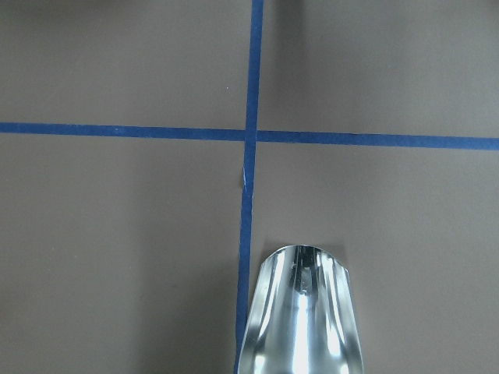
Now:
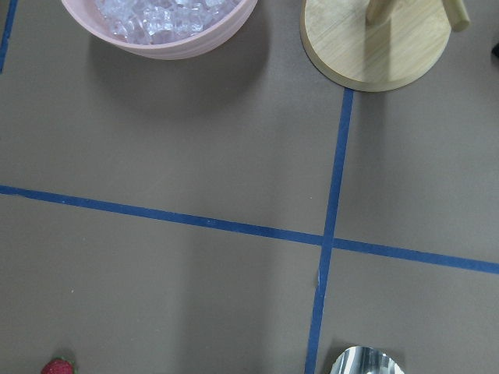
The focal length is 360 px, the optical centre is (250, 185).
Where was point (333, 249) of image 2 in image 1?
[257, 143]
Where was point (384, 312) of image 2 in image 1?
[319, 205]
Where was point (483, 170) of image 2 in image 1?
[418, 32]
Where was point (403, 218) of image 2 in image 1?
[332, 98]
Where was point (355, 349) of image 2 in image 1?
[286, 249]
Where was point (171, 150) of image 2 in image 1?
[65, 54]
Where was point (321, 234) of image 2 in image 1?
[243, 127]
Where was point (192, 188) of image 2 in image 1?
[94, 94]
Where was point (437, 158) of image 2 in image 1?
[365, 25]
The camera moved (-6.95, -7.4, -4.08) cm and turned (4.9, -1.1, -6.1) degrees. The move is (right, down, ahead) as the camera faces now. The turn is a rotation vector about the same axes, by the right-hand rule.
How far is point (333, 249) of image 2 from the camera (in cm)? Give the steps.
In image 1: (257, 143)
Lens distortion: small
With the camera's turn undone = (257, 143) rotated by (-4.9, 1.1, 6.1) degrees = (267, 175)
Disparity in y = 175 - 249 = -74 px
Pixels from centre = 175 - 185 = -10 px
Depth = (focal length · move down - pixels from centre · move ahead) / disparity = (360 · (-7.4) - (-10) · (-4.08)) / (-74) = (-2664 - 40.8) / (-74) = -2704.8 / (-74) = 36.6 cm
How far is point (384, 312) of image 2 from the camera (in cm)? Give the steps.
In image 1: (319, 205)
Lens distortion: small
With the camera's turn undone = (319, 205) rotated by (-4.9, 1.1, 6.1) degrees = (323, 244)
Disparity in y = 244 - 312 = -68 px
Pixels from centre = 244 - 185 = 59 px
Depth = (focal length · move down - pixels from centre · move ahead) / disparity = (360 · (-7.4) - 59 · (-4.08)) / (-68) = (-2664 - (-240.72)) / (-68) = -2423.28 / (-68) = 35.6 cm
